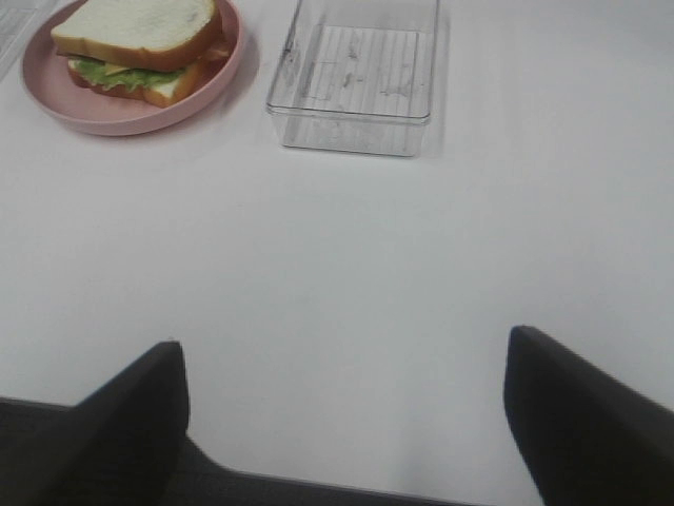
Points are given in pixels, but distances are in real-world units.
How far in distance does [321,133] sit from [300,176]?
0.130 ft

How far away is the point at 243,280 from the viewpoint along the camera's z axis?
1.269 feet

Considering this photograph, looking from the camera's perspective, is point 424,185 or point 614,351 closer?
point 614,351

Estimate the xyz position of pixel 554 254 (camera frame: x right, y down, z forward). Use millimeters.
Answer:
(160, 16, 391)

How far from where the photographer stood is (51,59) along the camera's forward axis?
510mm

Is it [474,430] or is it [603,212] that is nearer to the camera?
[474,430]

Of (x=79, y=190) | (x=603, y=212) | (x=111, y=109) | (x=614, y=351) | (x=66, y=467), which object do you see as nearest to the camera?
(x=66, y=467)

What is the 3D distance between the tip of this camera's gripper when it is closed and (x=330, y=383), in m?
0.233

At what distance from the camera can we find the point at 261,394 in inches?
13.41

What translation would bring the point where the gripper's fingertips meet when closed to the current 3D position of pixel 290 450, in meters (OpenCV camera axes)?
(-0.029, 0.101, 0.201)

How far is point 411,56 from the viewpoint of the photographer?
0.519 metres

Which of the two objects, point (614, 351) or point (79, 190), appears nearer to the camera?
point (614, 351)

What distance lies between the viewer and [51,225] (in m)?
0.420

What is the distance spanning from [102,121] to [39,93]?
87 millimetres

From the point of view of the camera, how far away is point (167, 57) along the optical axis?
18.44 inches

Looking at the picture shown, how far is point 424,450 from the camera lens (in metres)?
0.319

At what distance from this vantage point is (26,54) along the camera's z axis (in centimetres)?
49.0

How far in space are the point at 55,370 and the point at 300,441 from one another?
6.76 inches

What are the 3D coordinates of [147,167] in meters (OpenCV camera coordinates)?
(-0.162, -0.056, 0.451)

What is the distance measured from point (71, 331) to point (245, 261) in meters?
0.128

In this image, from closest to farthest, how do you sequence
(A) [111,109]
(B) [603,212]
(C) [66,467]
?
(C) [66,467] < (B) [603,212] < (A) [111,109]

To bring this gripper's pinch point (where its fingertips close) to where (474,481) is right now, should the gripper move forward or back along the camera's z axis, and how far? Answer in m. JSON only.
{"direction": "forward", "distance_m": 0.189}

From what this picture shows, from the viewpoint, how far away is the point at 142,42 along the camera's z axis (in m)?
0.467

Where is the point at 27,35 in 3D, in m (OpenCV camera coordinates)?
(-0.323, -0.206, 0.554)

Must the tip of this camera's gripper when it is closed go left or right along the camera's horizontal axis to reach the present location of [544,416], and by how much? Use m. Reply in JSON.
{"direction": "right", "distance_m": 0.039}

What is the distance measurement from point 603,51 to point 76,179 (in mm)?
497

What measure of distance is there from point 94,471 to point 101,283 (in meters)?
0.341
